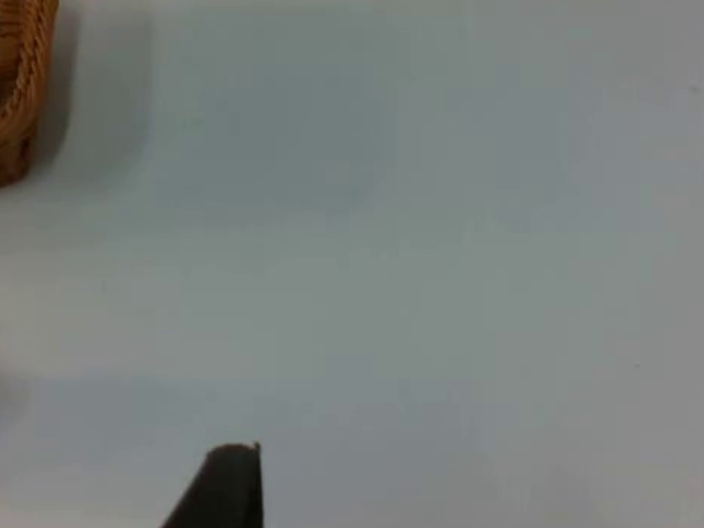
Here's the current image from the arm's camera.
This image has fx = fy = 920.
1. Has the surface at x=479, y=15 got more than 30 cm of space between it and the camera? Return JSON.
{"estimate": true}
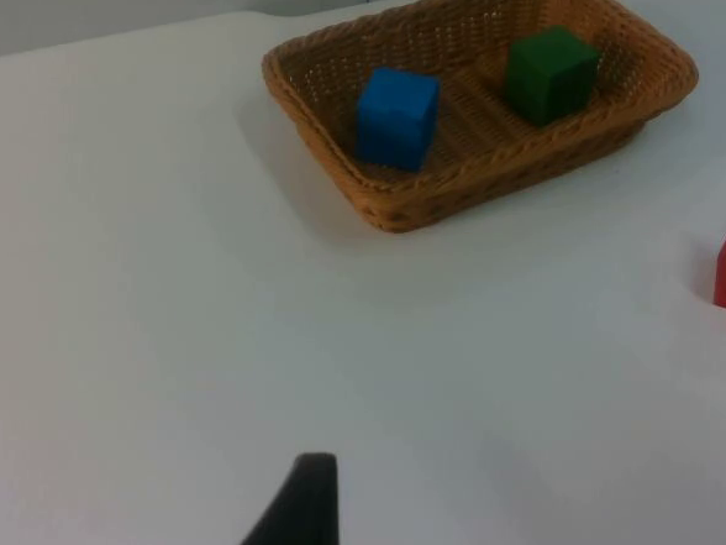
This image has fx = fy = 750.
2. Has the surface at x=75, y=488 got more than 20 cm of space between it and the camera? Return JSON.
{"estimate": true}
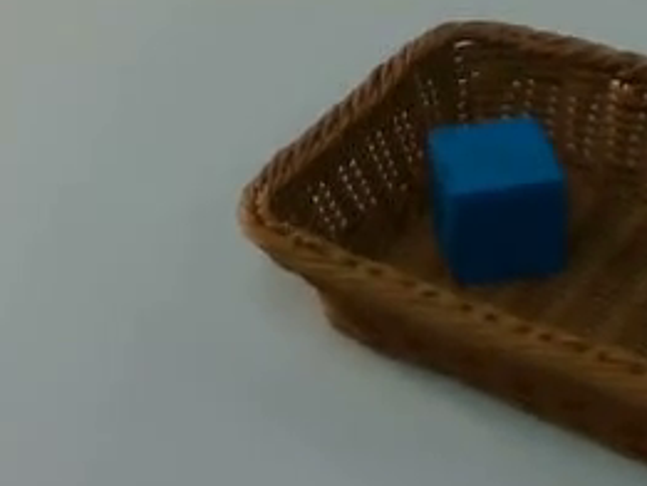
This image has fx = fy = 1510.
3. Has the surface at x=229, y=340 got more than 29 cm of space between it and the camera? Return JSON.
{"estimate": true}
